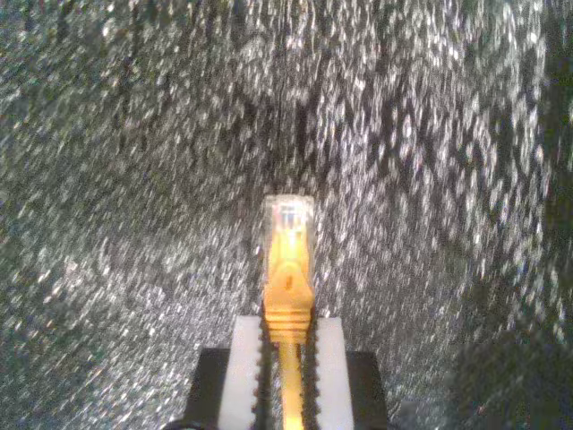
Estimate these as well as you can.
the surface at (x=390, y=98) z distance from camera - 11 inches
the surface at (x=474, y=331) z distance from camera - 12 inches
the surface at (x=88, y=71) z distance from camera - 10 inches
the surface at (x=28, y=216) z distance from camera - 10 inches
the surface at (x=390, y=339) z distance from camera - 12 inches
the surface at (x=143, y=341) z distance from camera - 11 inches
